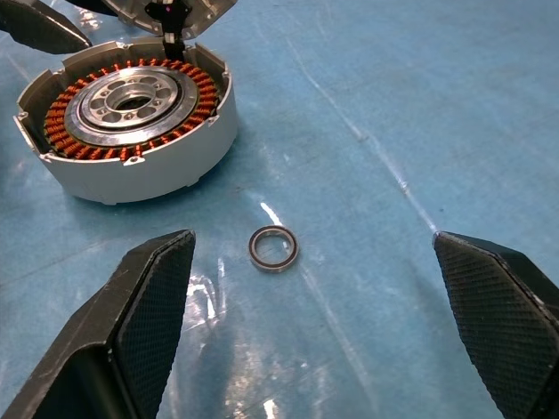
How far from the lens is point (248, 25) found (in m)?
0.259

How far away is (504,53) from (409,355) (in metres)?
0.222

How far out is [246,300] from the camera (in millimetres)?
132

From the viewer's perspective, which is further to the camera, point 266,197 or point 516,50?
point 516,50

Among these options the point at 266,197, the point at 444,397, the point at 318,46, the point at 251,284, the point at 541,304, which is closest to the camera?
the point at 541,304

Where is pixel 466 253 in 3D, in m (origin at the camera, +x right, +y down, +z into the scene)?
(0.045, 0.011, 0.085)

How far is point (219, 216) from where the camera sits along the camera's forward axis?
155 mm

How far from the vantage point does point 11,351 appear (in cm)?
12.2

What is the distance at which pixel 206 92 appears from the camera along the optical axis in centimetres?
16.6

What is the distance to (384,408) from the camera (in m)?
0.110

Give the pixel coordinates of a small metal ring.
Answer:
(272, 248)

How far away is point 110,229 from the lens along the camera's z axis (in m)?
0.151

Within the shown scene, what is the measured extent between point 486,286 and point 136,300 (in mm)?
73

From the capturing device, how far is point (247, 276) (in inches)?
5.42

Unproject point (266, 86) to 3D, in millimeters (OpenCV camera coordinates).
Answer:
(-8, -74, 211)

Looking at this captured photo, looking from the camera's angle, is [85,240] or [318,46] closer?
[85,240]

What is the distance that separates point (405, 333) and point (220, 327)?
0.066m

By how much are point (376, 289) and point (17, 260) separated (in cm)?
14.7
